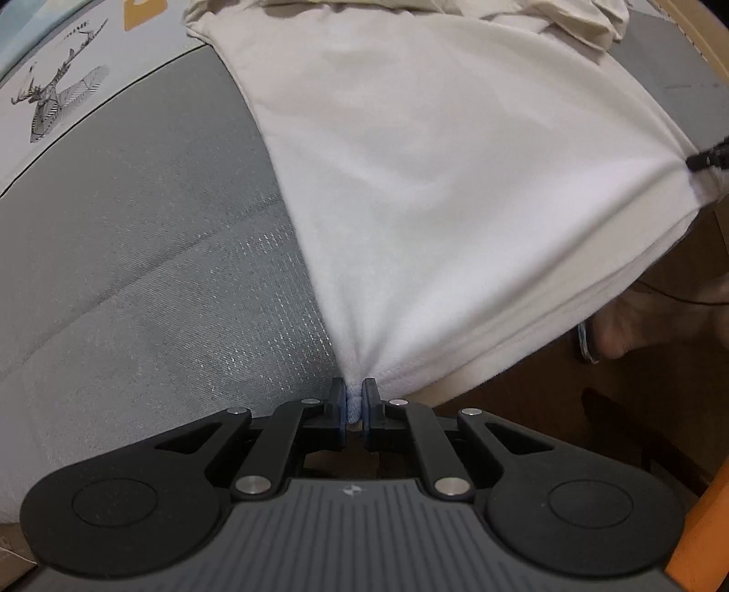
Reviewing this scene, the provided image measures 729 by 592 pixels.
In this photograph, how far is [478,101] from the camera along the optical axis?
8.23 inches

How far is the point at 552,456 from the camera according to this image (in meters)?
0.064

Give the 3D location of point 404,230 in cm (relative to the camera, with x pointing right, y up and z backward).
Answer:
(2.7, 4.2, -18.5)

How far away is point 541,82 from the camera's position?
0.215m

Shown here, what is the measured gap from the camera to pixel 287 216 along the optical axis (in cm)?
21.9

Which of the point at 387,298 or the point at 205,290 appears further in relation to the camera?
the point at 205,290

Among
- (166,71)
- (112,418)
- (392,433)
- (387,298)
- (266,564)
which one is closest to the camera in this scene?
(266,564)

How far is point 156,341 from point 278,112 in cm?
18.5

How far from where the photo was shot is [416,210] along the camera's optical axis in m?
0.188

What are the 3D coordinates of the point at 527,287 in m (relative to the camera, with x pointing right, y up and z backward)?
(0.094, 0.010, -0.169)

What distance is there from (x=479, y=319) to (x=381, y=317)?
50mm

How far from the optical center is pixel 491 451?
7.1 centimetres

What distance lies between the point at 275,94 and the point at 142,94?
0.504 feet

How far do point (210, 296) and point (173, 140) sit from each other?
0.463ft

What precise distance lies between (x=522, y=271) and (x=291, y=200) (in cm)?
14.5

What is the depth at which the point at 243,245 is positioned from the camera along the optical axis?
8.51 inches

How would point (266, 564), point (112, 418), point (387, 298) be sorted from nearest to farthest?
point (266, 564) < point (387, 298) < point (112, 418)

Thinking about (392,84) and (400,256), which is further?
(392,84)

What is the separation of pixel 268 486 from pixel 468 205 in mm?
180

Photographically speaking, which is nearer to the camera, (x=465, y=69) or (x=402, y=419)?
(x=402, y=419)

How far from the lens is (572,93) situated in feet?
0.697

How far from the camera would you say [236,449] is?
0.257ft

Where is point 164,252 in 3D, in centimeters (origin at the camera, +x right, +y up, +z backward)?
(-13.7, 3.8, -21.4)
